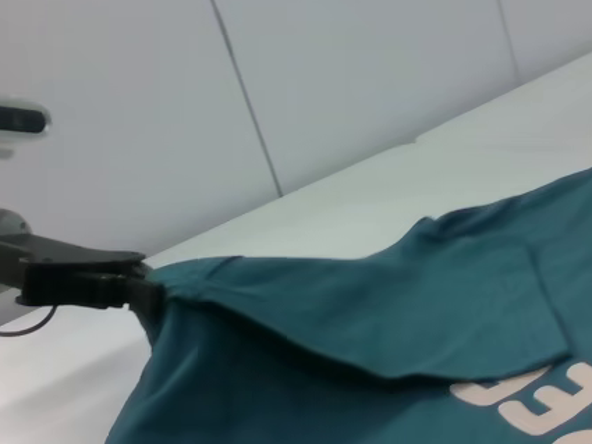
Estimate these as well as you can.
Relative to the camera, pixel x=35, y=393 sits at a depth of 0.67 m.
Of pixel x=470, y=276 and pixel x=124, y=142, the one farther from the camera is pixel x=124, y=142.
From the look of it, pixel x=34, y=436 is 0.60 m from the camera.
Pixel x=145, y=103 is more remote from the camera than pixel x=95, y=419 by 0.35 m.
Pixel x=513, y=32 appears at a camera distance of 1.12 m.
